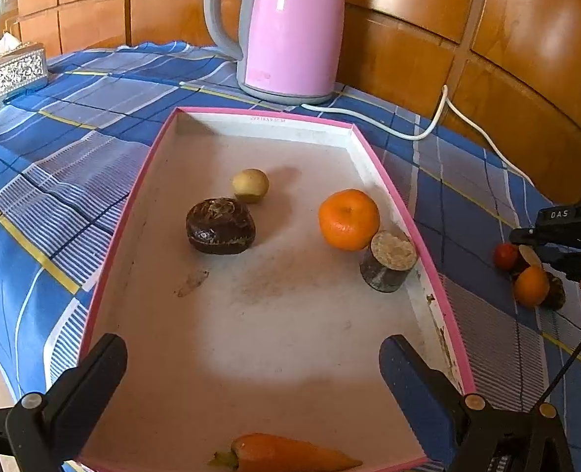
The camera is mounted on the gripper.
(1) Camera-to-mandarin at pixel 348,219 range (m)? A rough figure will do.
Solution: 0.19 m
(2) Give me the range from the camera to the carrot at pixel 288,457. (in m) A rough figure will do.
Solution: 0.10 m
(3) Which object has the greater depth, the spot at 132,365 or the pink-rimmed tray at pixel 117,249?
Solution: the pink-rimmed tray at pixel 117,249
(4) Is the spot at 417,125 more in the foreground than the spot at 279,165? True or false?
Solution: false
